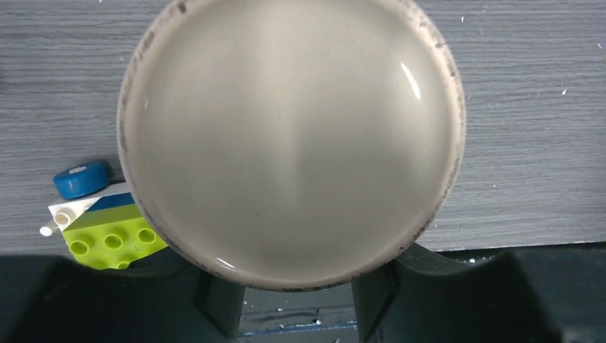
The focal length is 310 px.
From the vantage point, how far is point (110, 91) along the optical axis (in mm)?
183

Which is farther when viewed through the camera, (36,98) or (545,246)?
(545,246)

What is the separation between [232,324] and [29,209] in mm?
193

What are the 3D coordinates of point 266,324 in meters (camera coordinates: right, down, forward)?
(-0.031, 0.128, 0.260)

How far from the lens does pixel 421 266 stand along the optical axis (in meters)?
0.074

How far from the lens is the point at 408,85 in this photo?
0.226ft

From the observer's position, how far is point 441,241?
0.249 metres

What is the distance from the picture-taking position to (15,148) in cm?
18.9

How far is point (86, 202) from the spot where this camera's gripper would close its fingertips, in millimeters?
127

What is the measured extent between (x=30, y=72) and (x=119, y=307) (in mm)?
199

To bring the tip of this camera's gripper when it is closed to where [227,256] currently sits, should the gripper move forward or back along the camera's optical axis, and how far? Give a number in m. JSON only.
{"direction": "back", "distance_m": 0.076}

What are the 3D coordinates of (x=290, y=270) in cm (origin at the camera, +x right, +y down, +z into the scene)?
(-0.3, 2.4, 7.5)

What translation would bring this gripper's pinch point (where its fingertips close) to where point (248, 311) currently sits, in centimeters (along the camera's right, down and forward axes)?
(-4.3, 9.7, 10.5)

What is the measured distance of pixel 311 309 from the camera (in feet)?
0.854

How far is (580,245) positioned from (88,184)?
15.00 inches

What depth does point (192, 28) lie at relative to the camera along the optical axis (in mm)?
63

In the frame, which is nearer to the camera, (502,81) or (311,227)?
(311,227)

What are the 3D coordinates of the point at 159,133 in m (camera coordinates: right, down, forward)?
(-0.032, -0.009, 0.068)

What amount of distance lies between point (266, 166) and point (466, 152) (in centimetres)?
19.6

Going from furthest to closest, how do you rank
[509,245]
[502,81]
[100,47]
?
[509,245], [502,81], [100,47]

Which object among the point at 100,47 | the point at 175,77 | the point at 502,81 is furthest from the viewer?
the point at 502,81

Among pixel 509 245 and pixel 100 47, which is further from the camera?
pixel 509 245

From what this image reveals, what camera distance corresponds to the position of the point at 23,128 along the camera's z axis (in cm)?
18.5

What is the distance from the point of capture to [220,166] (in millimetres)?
71

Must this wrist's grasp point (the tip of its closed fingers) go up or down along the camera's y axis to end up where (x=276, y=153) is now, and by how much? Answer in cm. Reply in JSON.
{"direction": "up", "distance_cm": 2.2}

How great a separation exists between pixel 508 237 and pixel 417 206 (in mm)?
234
